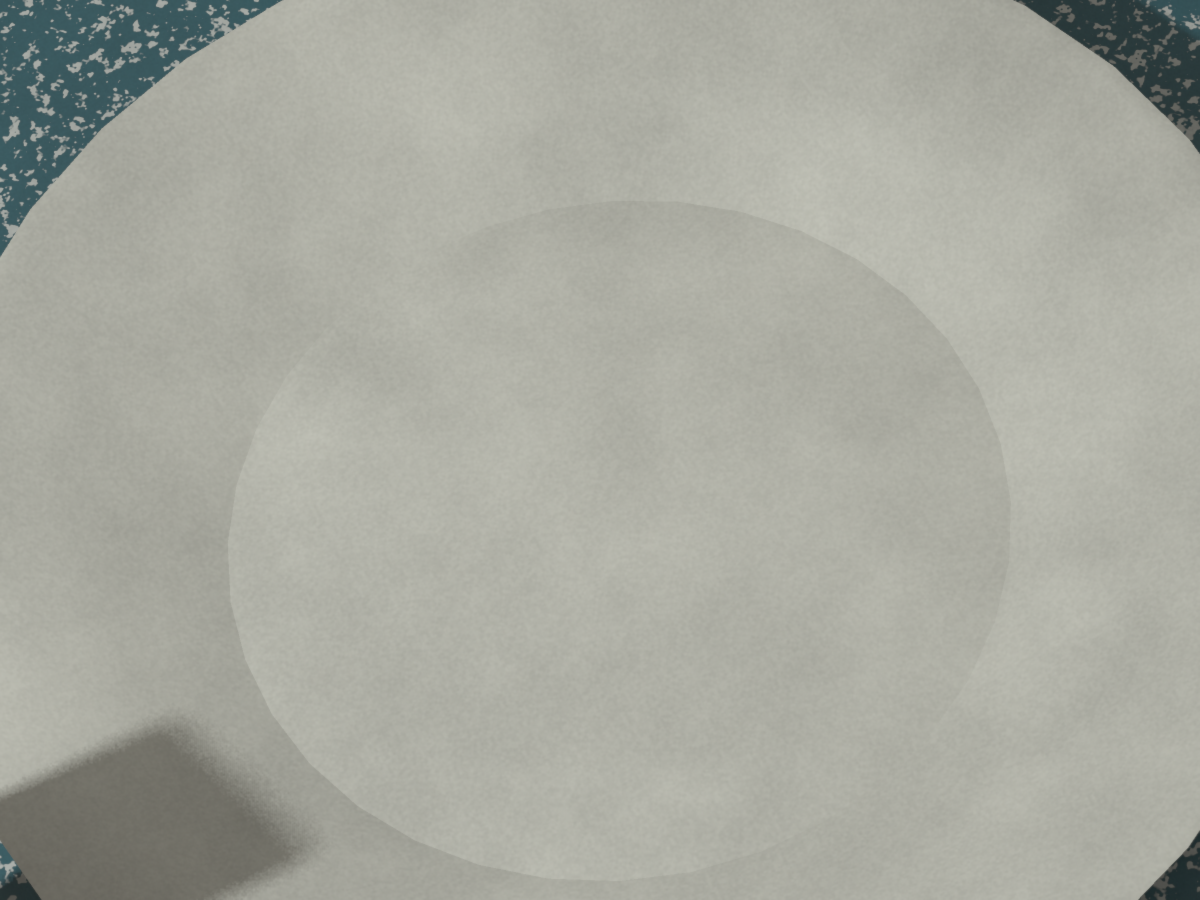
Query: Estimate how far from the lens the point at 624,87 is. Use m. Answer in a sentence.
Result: The depth is 0.656 m.
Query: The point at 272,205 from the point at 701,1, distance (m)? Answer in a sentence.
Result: The distance is about 0.082 m.
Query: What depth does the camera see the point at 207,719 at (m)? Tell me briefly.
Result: Close to 0.603 m.
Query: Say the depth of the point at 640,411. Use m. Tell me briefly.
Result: Approximately 0.630 m.
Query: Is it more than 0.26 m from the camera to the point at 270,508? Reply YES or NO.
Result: YES
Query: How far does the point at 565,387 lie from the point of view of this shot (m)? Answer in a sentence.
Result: I'd say 0.634 m.
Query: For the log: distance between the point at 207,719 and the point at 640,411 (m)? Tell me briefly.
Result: Straight line: 0.089 m.
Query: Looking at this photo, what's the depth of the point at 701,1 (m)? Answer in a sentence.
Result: I'd estimate 0.656 m.
